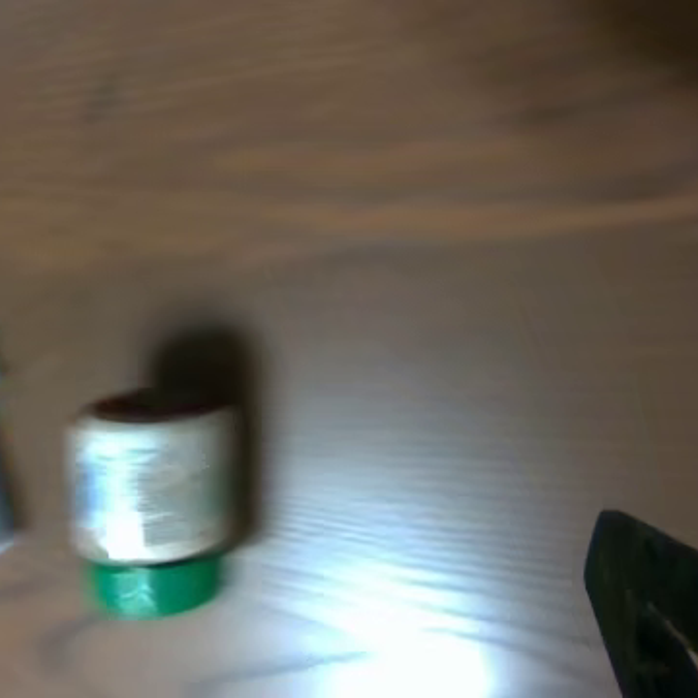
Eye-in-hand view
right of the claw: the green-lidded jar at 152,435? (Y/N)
N
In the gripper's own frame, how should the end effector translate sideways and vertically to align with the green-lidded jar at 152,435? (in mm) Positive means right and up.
[-45, -73]
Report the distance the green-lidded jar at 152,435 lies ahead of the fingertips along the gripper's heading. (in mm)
153
